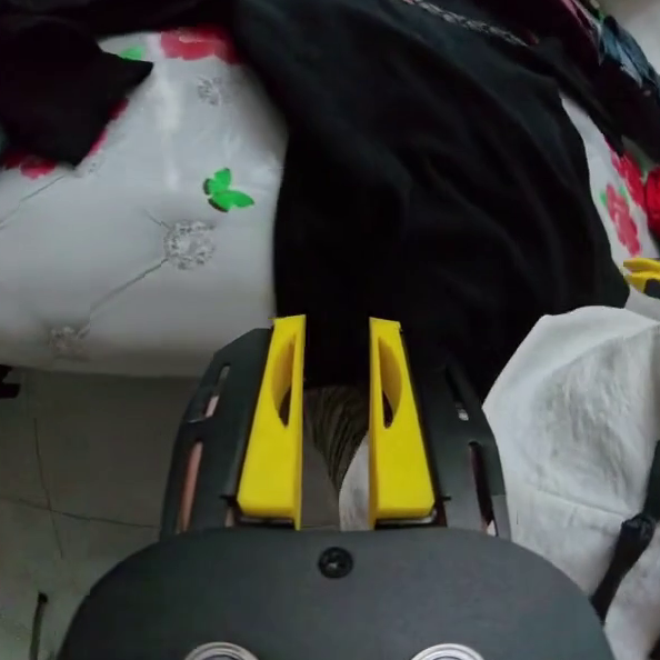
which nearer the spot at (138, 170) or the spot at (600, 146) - the spot at (138, 170)
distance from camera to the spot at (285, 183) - 207 mm
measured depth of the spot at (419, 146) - 221 mm
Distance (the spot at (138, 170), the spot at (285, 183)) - 108 mm
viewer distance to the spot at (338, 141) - 198 mm
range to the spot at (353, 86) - 214 mm
